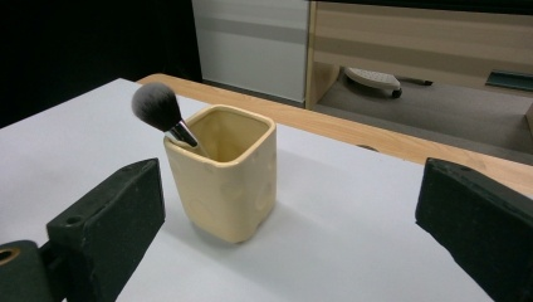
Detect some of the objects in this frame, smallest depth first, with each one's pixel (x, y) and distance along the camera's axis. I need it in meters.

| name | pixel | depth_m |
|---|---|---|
| black makeup brush | [156, 105] | 0.206 |
| beige ceramic cup | [226, 185] | 0.215 |
| office chair base | [379, 81] | 1.725 |

